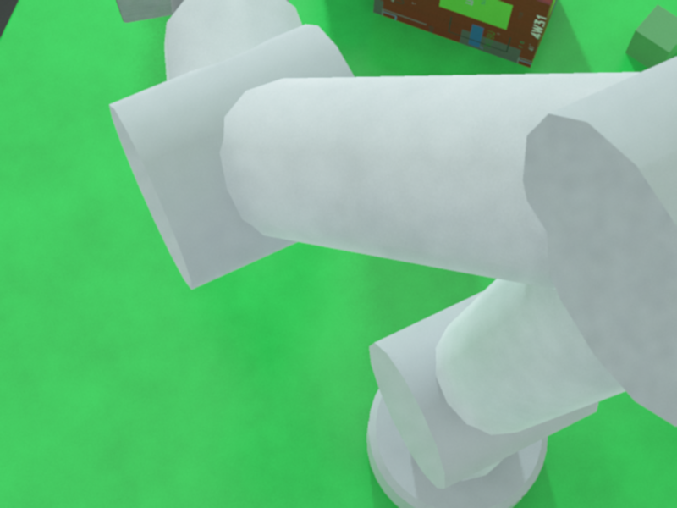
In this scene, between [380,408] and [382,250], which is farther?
[380,408]

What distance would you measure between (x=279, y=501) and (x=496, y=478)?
0.433 ft

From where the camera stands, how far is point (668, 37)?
80.4 centimetres

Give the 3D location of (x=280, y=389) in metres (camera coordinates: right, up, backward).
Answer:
(-0.037, -0.086, -0.728)

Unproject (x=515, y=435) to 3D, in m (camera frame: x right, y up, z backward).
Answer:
(0.086, -0.088, -0.562)

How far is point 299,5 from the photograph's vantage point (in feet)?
2.76

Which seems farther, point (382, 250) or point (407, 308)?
point (407, 308)

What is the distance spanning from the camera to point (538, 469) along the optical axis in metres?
0.68

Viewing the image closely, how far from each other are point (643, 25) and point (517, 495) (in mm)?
347

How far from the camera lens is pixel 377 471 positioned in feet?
2.24

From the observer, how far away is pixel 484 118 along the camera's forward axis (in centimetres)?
32.6

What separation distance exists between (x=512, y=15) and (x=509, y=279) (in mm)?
472

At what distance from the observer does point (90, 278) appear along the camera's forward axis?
2.477 ft

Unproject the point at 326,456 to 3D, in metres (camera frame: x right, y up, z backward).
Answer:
(-0.008, -0.125, -0.712)

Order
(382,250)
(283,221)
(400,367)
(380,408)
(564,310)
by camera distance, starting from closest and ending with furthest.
(564,310) < (382,250) < (283,221) < (400,367) < (380,408)

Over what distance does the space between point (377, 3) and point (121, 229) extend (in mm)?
245

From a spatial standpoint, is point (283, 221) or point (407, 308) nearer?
point (283, 221)

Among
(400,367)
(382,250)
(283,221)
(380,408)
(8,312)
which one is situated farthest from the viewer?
(8,312)

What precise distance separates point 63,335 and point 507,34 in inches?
14.26

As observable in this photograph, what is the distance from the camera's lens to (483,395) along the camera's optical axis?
1.603 ft

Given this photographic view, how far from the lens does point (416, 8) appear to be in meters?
0.81

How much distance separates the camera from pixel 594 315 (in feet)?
0.97

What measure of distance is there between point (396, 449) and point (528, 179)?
40.3 cm
